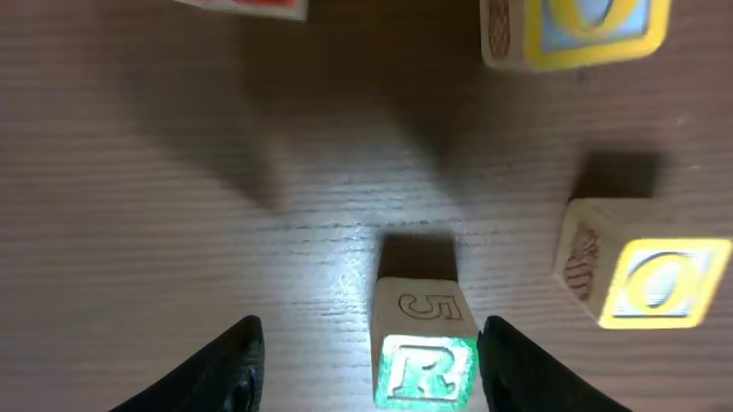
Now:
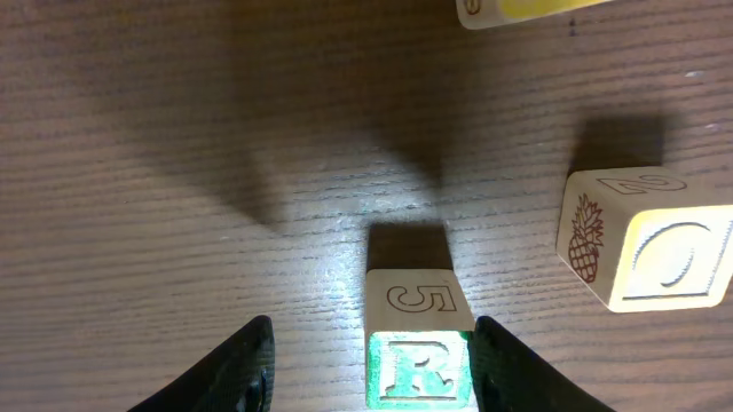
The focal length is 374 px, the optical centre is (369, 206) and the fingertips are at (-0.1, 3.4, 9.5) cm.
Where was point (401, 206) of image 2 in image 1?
[414, 220]
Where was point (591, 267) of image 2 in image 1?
[585, 286]
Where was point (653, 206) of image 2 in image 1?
[643, 235]
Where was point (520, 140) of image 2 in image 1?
[527, 167]
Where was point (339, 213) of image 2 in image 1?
[358, 223]
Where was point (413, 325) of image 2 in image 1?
[421, 330]
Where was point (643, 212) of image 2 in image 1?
[634, 240]
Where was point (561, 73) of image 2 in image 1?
[569, 111]
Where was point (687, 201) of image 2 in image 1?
[673, 233]
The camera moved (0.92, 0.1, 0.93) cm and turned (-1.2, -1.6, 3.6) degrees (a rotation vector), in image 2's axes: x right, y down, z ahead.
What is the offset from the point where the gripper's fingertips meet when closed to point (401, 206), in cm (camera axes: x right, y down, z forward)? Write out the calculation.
Match in image 1: (414, 220)
Lens distortion: small
With the camera's turn undone = (414, 220) rotated by (1.2, 1.6, -3.6) degrees = (425, 209)
Shift in x = 425 - 401 = 24 px
Pixels from centre = 425 - 369 = 56 px
Depth = (focal length · move right - pixels from centre · move ahead) / shift = (374 · 0.92 - 56 · 0.93) / 24 = (344.08 - 52.08) / 24 = 292 / 24 = 12.2 cm
Right of the camera = (x - centre x) · depth / focal length = (401 - 369) · 12.2 / 374 = 1.0 cm
Down from the camera = (y - centre y) · depth / focal length = (206 - 206) · 12.2 / 374 = 0.0 cm
Offset = (right, down, depth) - fingertips = (1.0, 0.0, 12.2) - (-0.1, 3.4, 9.5) = (1.1, -3.4, 2.7) cm
If I closed now, would that point be between the fingertips? no
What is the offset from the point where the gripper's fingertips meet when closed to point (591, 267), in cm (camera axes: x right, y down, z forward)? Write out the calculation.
Match in image 1: (585, 286)
Lens distortion: small
With the camera's turn undone = (585, 286) rotated by (1.2, 1.6, -3.6) degrees = (603, 265)
Shift in x = 603 - 591 = 12 px
Pixels from centre = 603 - 369 = 234 px
Depth = (focal length · move right - pixels from centre · move ahead) / shift = (374 · 0.92 - 234 · 0.93) / 12 = (344.08 - 217.62) / 12 = 126.46 / 12 = 10.5 cm
Right of the camera = (x - centre x) · depth / focal length = (591 - 369) · 10.5 / 374 = 6.2 cm
Down from the camera = (y - centre y) · depth / focal length = (267 - 206) · 10.5 / 374 = 1.7 cm
Offset = (right, down, depth) - fingertips = (6.2, 1.7, 10.5) - (-0.1, 3.4, 9.5) = (6.3, -1.7, 1.0) cm
If I closed now, would that point be between the fingertips? no
